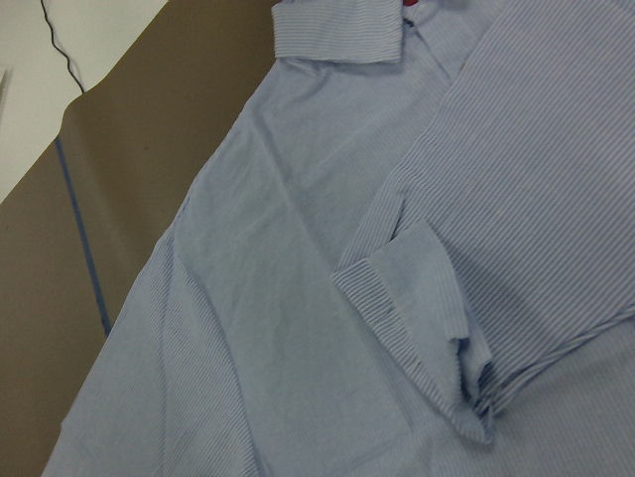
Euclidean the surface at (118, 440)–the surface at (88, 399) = 5.8 centimetres
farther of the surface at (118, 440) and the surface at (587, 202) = The surface at (118, 440)
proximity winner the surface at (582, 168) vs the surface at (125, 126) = The surface at (582, 168)
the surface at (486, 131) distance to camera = 27.1 centimetres
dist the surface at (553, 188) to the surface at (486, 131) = 5.1 centimetres
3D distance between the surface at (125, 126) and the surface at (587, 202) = 41.6 centimetres
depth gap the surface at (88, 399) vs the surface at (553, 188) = 19.6 centimetres
